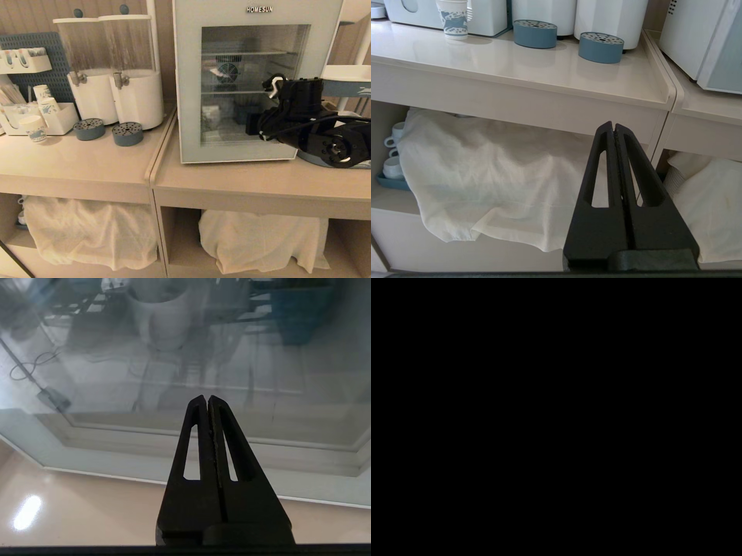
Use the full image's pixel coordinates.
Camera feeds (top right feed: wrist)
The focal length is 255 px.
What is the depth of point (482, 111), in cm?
53.6
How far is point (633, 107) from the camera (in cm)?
50.2
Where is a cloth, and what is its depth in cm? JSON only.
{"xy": [491, 173], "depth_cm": 76.1}
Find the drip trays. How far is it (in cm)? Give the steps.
Pixel: (601, 47)
Edge pixels: (579, 44), (622, 51)
Size in pixels = √((622 − 579)² + (51 − 44)²) = 44 px
Physical size ≈ 11.3 cm
Depth = focal length × physical size / size in pixels = 255 × 11.3 / 44 = 65.5 cm
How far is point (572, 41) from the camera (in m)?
0.786
